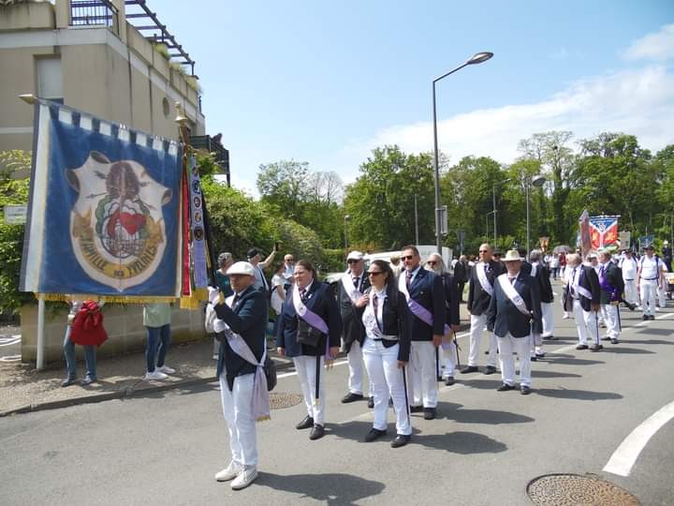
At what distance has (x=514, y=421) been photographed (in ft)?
18.8

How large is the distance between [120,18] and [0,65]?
4.71 metres

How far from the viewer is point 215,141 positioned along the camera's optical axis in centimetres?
2478

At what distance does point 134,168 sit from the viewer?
17.4 ft

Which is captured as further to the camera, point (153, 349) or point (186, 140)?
point (153, 349)

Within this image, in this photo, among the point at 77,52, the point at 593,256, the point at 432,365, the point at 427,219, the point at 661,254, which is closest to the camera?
the point at 432,365

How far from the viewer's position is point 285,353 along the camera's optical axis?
5.86 m

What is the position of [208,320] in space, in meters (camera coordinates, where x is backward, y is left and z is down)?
(-4.40, 1.11, 0.58)

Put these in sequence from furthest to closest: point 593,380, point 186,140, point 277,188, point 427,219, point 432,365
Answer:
point 277,188
point 427,219
point 593,380
point 432,365
point 186,140

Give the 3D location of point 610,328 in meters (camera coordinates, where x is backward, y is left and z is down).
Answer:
(-10.48, -5.60, 1.54)

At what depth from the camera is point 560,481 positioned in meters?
4.20

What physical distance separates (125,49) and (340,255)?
21.8 m

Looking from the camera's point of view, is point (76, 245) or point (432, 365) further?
point (432, 365)

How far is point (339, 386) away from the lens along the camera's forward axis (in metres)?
7.68

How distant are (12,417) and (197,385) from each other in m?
2.44

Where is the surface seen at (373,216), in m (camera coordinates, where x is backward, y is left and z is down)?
(-55.69, -3.92, -3.92)

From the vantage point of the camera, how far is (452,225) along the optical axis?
67.2 meters

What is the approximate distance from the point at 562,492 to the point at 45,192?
17.4 ft

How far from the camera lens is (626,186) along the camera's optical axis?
6109cm

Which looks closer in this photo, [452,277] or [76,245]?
[76,245]

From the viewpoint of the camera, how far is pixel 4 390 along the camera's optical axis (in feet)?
25.5

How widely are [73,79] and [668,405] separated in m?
20.4

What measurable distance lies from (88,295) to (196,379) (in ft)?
11.3
